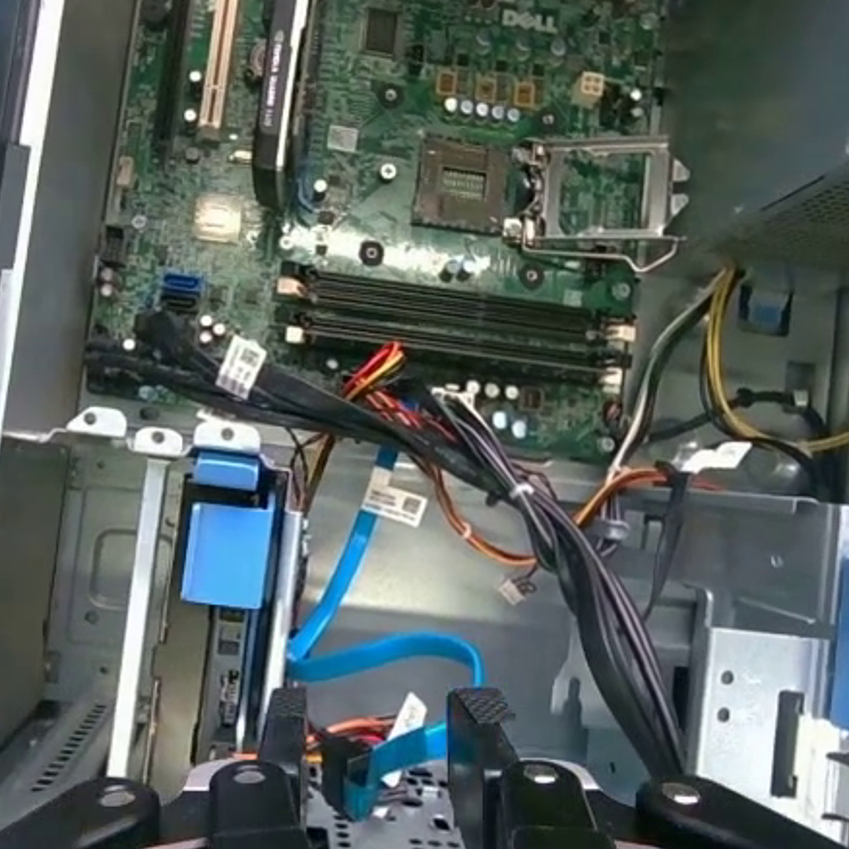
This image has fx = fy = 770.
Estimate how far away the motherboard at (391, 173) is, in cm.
34.2
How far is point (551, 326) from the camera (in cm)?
34.6
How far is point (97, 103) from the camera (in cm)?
31.1
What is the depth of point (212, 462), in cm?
19.9
